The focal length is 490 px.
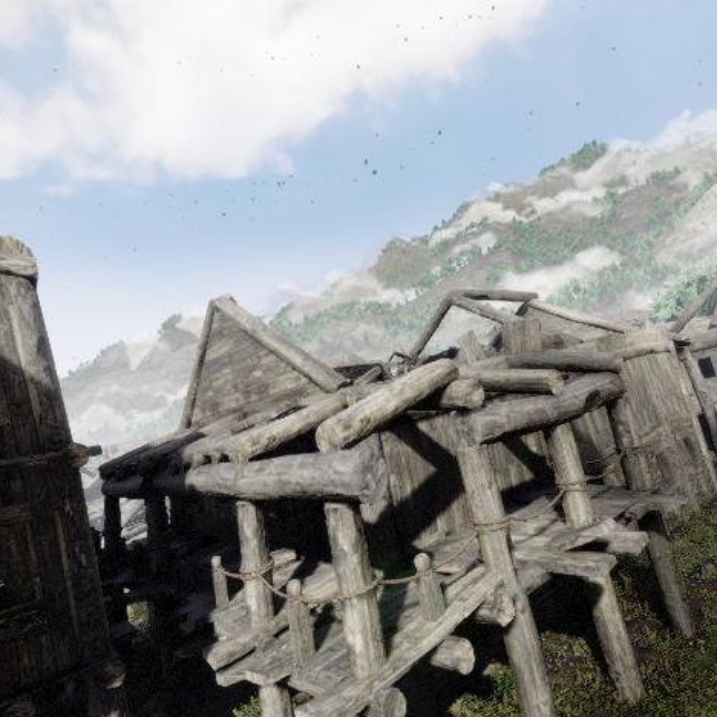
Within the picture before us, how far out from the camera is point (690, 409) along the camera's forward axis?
17.3 m

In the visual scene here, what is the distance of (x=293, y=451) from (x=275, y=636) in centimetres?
371

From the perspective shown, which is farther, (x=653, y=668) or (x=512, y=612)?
(x=653, y=668)

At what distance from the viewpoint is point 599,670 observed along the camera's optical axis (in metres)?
8.18

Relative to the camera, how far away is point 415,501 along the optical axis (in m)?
8.75

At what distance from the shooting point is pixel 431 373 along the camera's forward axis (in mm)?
6951

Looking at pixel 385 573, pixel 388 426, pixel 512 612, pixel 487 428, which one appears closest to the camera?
pixel 512 612

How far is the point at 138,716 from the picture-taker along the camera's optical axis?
9212mm

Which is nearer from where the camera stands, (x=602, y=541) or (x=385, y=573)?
(x=602, y=541)

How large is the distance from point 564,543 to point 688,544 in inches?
338

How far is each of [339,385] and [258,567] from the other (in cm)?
342

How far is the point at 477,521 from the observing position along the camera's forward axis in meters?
6.61

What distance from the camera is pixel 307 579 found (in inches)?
324

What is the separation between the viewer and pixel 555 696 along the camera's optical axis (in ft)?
24.8

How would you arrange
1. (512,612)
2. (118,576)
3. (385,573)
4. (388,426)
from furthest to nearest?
(118,576), (388,426), (385,573), (512,612)

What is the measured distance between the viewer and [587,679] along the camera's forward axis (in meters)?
8.12

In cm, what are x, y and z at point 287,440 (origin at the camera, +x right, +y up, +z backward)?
(-116, -136, -789)

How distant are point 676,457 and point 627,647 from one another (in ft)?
32.8

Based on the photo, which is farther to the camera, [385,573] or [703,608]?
[703,608]

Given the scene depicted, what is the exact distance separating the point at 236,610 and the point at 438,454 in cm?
449

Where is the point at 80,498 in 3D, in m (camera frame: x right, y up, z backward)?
(-3.71, -1.89, -6.38)

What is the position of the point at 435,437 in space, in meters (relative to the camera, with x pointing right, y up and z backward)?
(1.50, -1.57, -9.48)

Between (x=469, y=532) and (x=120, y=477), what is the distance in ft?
29.0
